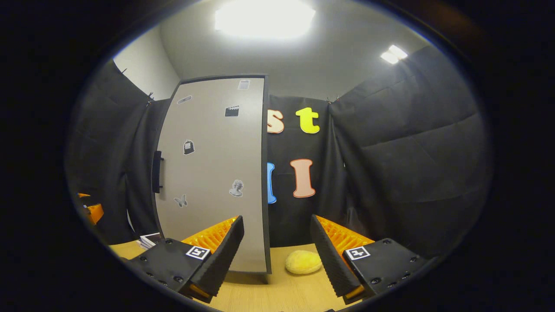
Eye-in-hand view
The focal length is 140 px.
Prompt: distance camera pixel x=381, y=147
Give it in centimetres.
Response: Around 58.1 cm

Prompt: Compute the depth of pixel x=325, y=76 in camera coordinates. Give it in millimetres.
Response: Around 1616 mm

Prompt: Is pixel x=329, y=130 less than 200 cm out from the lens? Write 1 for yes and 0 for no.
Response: 1

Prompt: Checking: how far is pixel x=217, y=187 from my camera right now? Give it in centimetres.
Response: Around 34.8 cm

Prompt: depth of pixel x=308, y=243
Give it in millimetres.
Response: Around 900 mm

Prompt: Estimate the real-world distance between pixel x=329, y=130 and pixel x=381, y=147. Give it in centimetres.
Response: Around 50.3 cm

